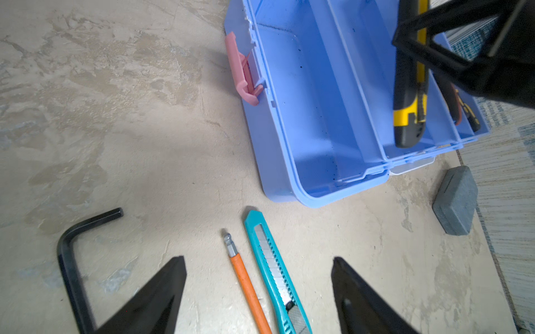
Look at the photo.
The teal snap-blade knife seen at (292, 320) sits 14.6cm from the gripper's fingertips.
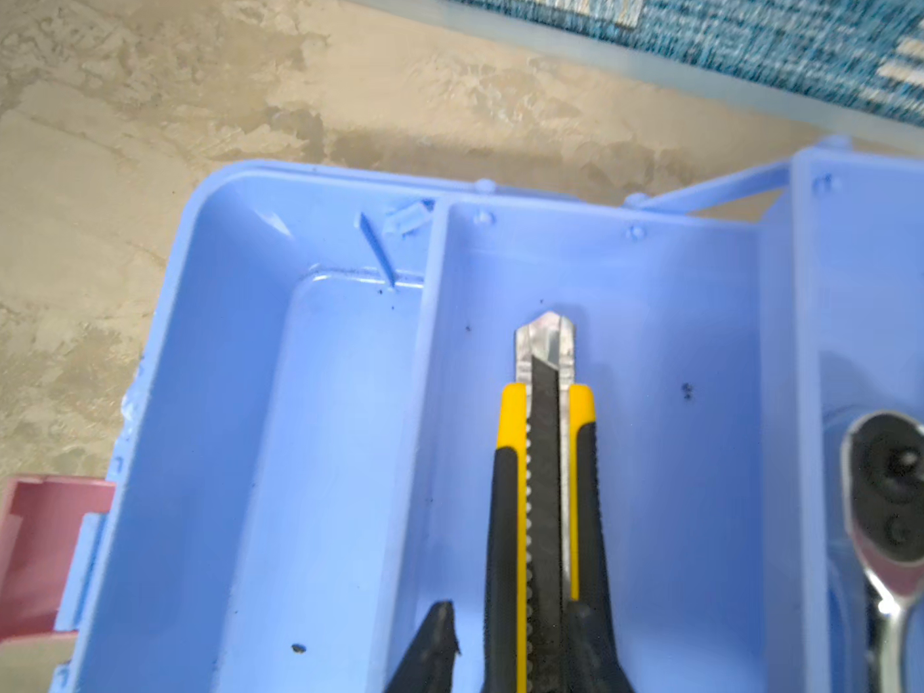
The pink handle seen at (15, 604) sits 15.4cm from the gripper's fingertips.
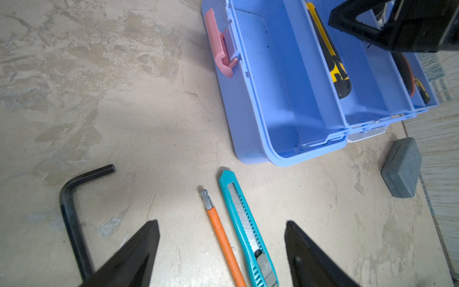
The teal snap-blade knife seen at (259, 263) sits 13.5cm from the gripper's fingertips.
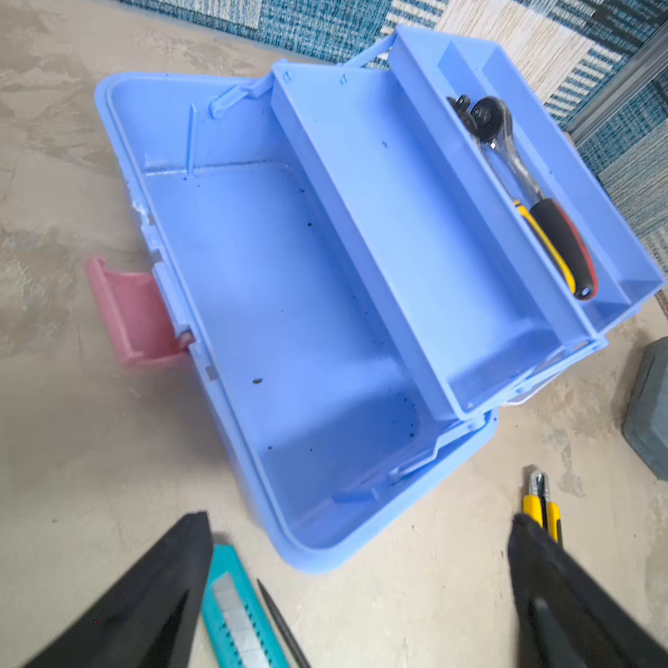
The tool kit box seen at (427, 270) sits 18.3cm from the gripper's fingertips.
